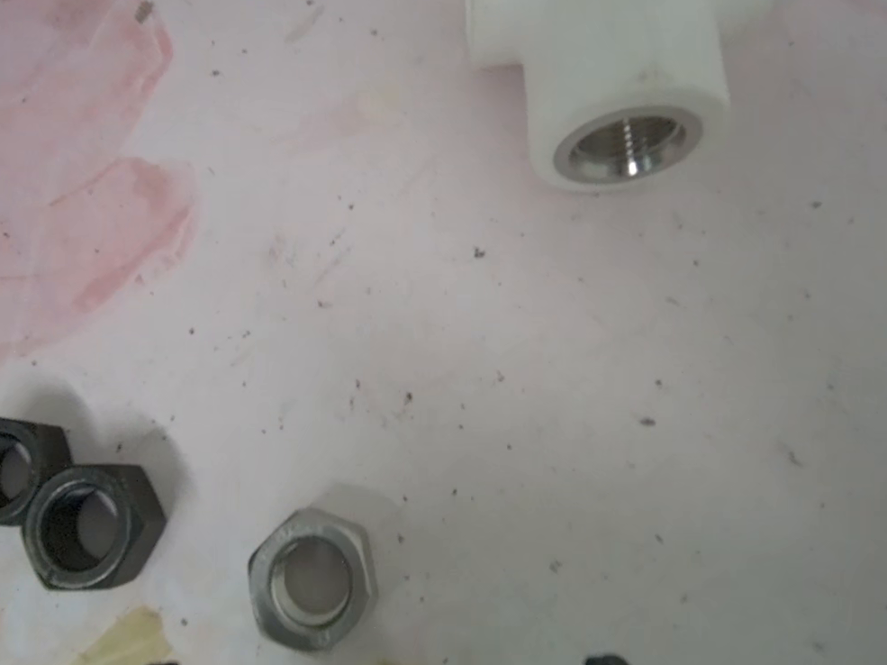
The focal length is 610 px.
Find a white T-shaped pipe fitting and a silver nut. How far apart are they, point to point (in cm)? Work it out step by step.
White T-shaped pipe fitting: at (624, 4), depth: about 12.1 cm
Silver nut: at (313, 581), depth: about 13.1 cm
Difference across the image: about 12.8 cm
Depth difference = 13.1 - 12.1 = 1.0 cm
Straight-line distance = sqrt(difference across the image^2 + depth difference^2) = sqrt(12.8^2 + 1.0^2) = 12.8 cm
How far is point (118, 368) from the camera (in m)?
0.145
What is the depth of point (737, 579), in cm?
12.6
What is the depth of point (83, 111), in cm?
16.2
